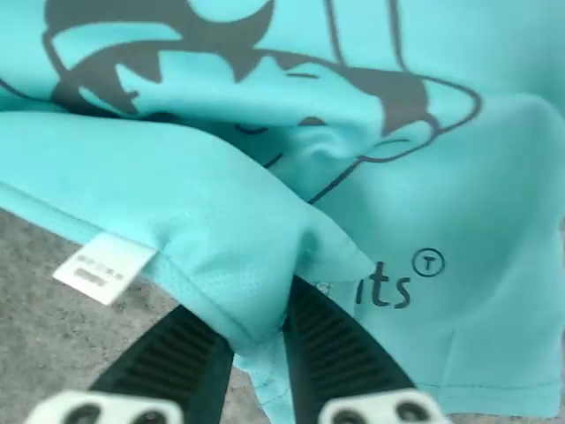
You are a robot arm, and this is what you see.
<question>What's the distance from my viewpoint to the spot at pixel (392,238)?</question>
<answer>Approximately 14.1 centimetres.</answer>
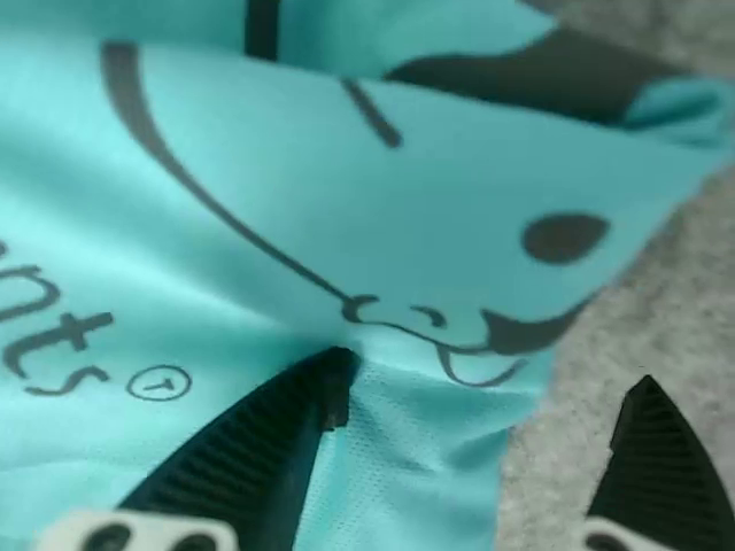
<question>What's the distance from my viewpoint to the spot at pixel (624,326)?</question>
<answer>Approximately 12.4 centimetres.</answer>
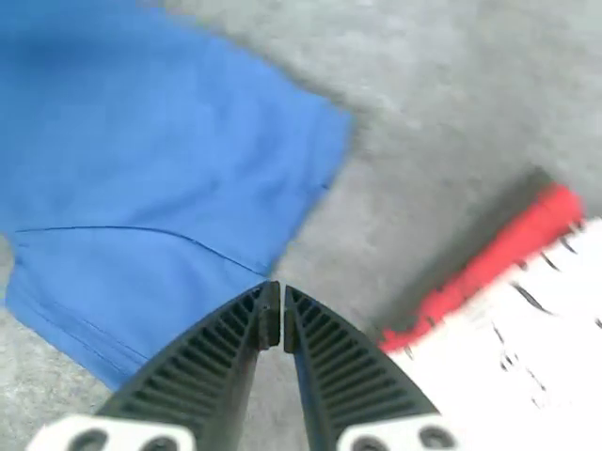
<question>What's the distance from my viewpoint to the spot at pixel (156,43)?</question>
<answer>Approximately 23.6 centimetres.</answer>
